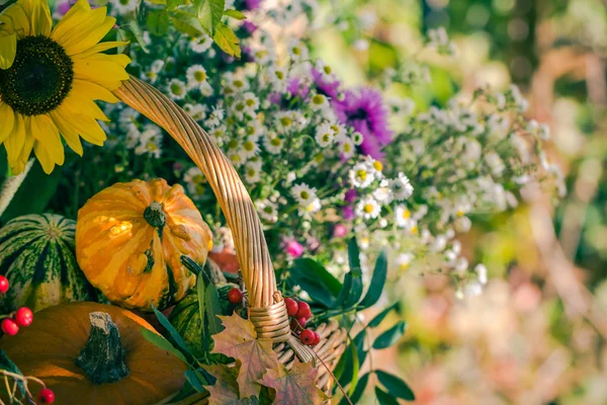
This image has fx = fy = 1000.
Q1. Give your best guess for how wide the yellow pumpkin near (141,243) is. [inches]
A1. Approximately 3.8 in.

Q2. Next: overall length of the purple aster flower near (366,118). [inches]
A2. Approximately 2.4 in.

Q3. Sanity check: how long is the green leaf near (354,370) really (inches)?
A3. Approximately 1.4 in.

Q4. Teleop here, how wide is the pumpkin stem near (102,351) so I can set the jaws (inches)?
A4. Approximately 1.1 in.

Q5. In the real world, how long is the pumpkin stem near (102,351) (inches)?
A5. Approximately 1.8 in.

